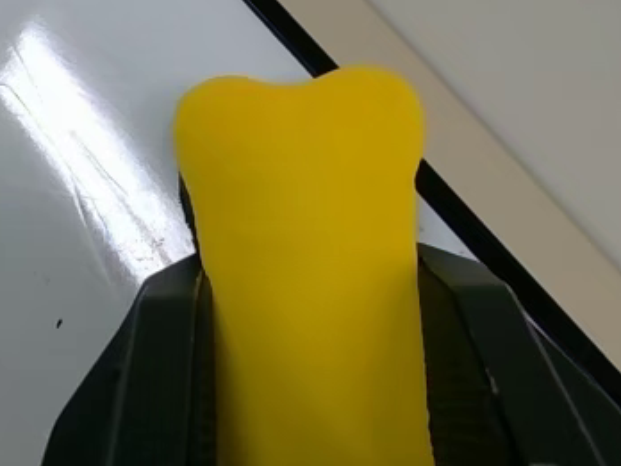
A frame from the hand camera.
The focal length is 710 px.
1. Does the surface at (614, 218) sit beyond the 20 centimeters mark from the camera? Yes or no?
No
2. camera to the eraser near (309, 320) distance pls
8.8 centimeters
3. depth check: the surface at (277, 16) beyond the surface at (486, 407)? Yes or no?
Yes
4. Which is the closer of the two, the surface at (423, 304) or the surface at (398, 22)?
The surface at (423, 304)
5. the camera and the surface at (380, 41) more than 31 centimeters apart? Yes or no?
No
6. From the camera, how far is the surface at (430, 4)?
12.7 centimeters
